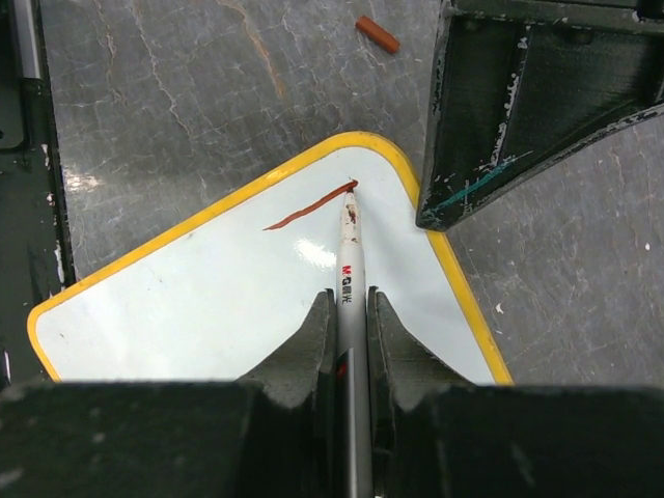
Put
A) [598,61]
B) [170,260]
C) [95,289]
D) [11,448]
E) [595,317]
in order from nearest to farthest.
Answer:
[11,448] → [598,61] → [170,260] → [95,289] → [595,317]

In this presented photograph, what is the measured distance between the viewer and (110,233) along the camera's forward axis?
0.340 m

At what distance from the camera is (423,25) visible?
1.340ft

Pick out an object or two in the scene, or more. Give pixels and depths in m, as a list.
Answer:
- marker (350, 260): 0.153 m

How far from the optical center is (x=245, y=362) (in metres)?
0.241

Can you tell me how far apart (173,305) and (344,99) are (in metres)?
0.235

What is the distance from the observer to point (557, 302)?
438 millimetres

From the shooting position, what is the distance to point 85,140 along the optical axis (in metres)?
0.338

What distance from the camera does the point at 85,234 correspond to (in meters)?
0.336

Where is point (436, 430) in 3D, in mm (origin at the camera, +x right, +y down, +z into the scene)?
(8, 13, 32)

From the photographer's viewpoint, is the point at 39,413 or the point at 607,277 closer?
the point at 39,413

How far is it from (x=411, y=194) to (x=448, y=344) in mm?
68

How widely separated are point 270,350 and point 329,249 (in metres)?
0.068

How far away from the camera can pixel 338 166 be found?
182mm

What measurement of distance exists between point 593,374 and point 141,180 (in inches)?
18.31

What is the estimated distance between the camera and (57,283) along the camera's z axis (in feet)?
1.083

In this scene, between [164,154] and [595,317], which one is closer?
[164,154]

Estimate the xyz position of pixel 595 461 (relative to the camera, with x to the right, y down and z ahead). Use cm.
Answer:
(1.8, 1.5, 2.9)
